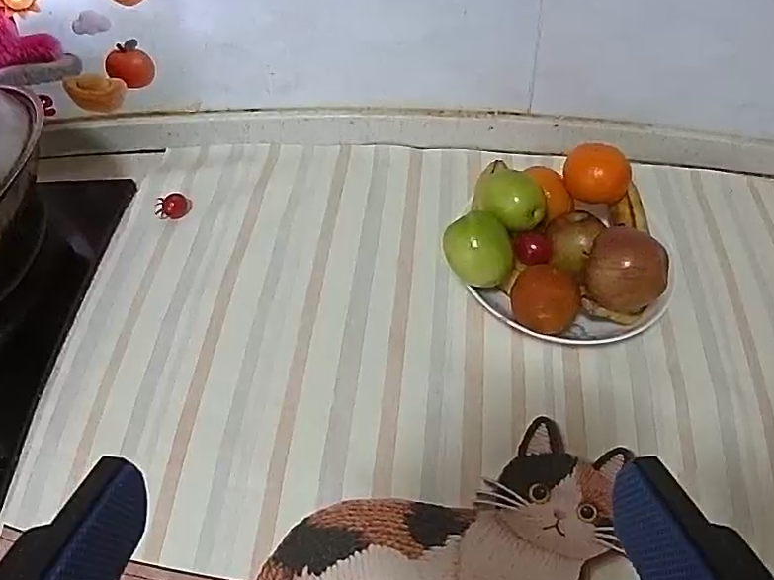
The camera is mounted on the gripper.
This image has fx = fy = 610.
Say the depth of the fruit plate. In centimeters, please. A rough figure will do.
About 49 centimeters.
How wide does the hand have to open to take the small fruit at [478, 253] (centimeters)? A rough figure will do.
About 5 centimeters.
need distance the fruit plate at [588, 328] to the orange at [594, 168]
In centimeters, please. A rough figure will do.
About 14 centimeters.
